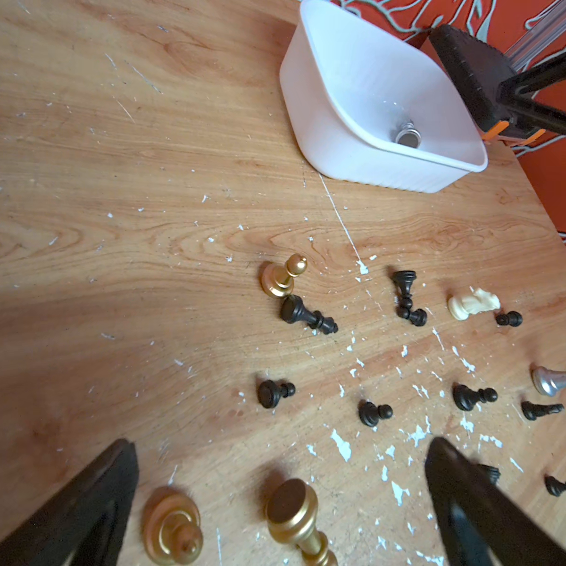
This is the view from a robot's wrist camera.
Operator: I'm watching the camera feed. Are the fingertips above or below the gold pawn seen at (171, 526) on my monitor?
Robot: In the image, the fingertips are above the gold pawn seen at (171, 526).
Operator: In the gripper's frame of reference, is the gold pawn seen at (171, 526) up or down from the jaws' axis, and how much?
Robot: It's 6.9 cm down.
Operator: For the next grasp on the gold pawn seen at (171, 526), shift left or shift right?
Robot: From what I can see, left.
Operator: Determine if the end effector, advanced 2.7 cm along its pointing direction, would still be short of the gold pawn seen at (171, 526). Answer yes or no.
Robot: No
